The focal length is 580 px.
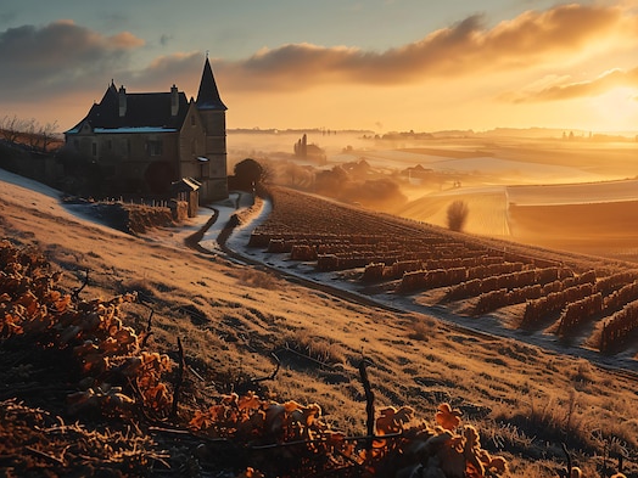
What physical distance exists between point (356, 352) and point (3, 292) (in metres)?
8.05

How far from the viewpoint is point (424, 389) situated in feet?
38.3

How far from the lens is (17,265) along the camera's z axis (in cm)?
924

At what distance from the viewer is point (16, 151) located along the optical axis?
160 feet

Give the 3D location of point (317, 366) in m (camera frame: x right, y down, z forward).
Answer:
(-0.03, 2.59, 11.76)

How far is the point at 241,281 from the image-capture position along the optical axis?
23.8 m

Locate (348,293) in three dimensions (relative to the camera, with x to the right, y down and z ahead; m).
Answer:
(1.47, 2.69, 28.44)

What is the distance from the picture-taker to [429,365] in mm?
14133

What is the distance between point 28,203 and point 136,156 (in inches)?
913

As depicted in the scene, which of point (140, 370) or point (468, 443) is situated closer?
point (468, 443)

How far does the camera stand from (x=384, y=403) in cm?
1025

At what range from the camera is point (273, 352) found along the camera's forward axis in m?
12.1

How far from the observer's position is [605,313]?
96.0 feet

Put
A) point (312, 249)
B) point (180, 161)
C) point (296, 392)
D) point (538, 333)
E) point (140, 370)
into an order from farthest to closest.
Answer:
1. point (180, 161)
2. point (312, 249)
3. point (538, 333)
4. point (296, 392)
5. point (140, 370)

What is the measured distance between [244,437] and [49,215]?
30.6m

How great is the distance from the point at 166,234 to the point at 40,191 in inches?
402

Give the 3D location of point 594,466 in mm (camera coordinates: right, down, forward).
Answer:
(4109, 3393, 8530)

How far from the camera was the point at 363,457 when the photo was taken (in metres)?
3.94

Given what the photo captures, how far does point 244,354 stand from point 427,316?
14.5 m

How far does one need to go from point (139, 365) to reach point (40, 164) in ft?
168

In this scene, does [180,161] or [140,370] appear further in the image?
[180,161]

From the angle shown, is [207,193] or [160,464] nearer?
[160,464]

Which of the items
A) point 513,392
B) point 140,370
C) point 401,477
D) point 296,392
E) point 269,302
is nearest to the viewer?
point 401,477
